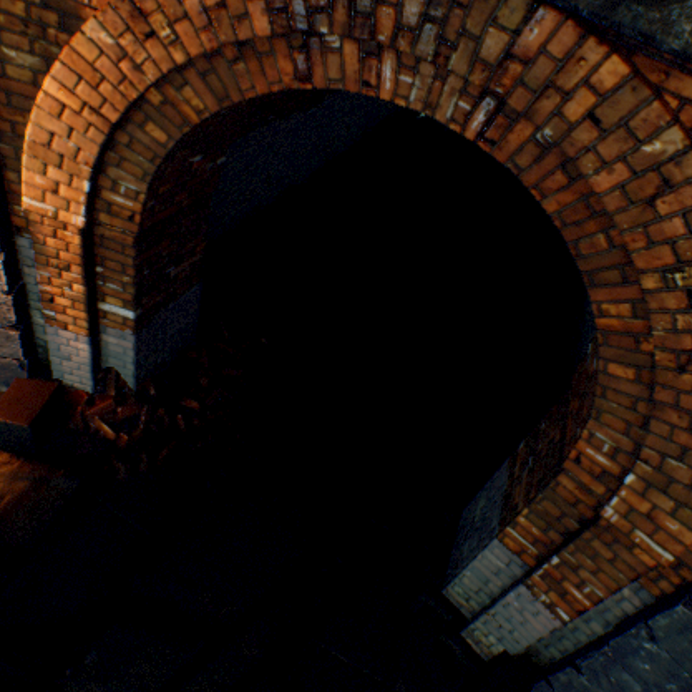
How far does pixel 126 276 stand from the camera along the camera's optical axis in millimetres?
4031

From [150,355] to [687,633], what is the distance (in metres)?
4.36

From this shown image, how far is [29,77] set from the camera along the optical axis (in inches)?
118

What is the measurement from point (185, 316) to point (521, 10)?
3983 mm

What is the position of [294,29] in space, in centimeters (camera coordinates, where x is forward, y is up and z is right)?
(236, 149, -24)

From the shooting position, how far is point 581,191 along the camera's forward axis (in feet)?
7.75

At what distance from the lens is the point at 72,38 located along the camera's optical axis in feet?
9.19

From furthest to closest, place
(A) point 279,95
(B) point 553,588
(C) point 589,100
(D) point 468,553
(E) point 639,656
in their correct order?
(A) point 279,95, (D) point 468,553, (B) point 553,588, (E) point 639,656, (C) point 589,100

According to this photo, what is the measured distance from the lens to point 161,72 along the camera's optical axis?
270 cm

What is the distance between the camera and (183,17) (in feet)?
8.09

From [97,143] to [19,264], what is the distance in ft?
4.85

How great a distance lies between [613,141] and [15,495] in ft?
16.6

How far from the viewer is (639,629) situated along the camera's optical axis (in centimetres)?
319

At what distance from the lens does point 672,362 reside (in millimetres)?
2402

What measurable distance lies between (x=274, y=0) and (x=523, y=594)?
3.97 meters

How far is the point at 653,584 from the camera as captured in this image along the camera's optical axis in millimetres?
3205

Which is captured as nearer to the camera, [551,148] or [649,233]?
[649,233]

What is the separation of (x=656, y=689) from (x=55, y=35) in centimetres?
504

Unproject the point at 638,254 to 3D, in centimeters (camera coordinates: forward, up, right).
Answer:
(225, 41, 129)

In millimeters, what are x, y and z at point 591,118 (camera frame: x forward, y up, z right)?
(2053, 936, 1009)

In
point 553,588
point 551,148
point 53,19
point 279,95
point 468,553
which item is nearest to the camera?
point 551,148

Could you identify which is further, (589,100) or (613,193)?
(613,193)
